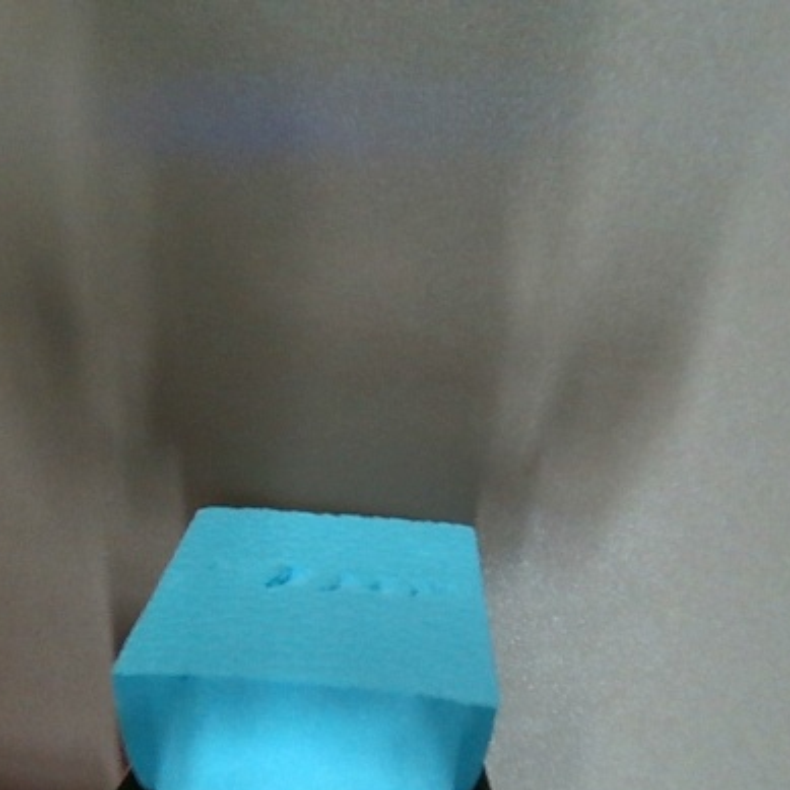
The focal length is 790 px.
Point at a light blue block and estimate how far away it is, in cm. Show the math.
Location: (305, 685)
Endpoints: (120, 718), (487, 749)
Span in pixels = sqrt((487 - 120)**2 + (749 - 718)**2) = 368 px
Real span ~ 5.7 cm
Depth = focal length * real span / span in pixels = 790 * 5.7 / 368 = 12.2 cm
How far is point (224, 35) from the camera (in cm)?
13.6
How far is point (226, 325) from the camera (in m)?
0.16
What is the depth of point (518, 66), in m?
0.13
